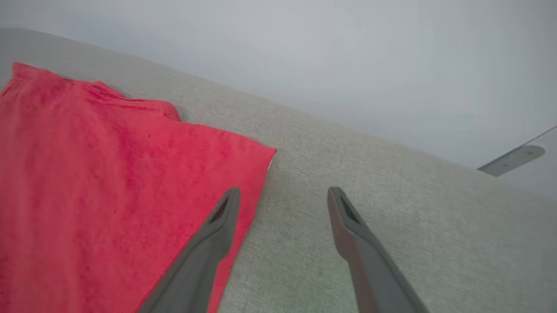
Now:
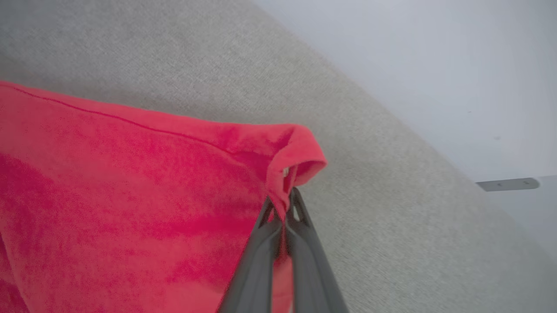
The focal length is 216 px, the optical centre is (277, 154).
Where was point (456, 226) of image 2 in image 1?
[444, 216]
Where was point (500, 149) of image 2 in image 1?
[471, 132]
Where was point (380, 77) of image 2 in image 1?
[331, 105]
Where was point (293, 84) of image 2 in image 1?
[233, 126]
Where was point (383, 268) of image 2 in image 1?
hidden
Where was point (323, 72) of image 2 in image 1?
[260, 110]
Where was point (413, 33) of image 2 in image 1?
[336, 60]
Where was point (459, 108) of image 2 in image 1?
[411, 108]
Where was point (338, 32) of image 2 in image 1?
[280, 80]
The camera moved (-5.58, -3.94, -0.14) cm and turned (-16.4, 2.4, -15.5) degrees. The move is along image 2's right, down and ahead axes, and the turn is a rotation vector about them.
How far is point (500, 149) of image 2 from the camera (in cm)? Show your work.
Match in image 1: (471, 132)
Lens distortion: too large to triangulate
Estimated depth ≈ 33.6 cm
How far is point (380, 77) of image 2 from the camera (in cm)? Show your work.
Match in image 1: (331, 105)
Lens distortion: small
With the camera's turn undone = (331, 105) rotated by (16.4, -2.4, 15.5) degrees = (348, 53)
Parallax in x = 348 - 380 = -32 px
Pixels from centre = 348 - 277 = 71 px
Depth = (focal length · move right - pixels from centre · move ahead) / parallax = (216 · (-5.58) - 71 · (-0.14)) / (-32) = (-1205.28 - (-9.94)) / (-32) = -1195.34 / (-32) = 37.4 cm
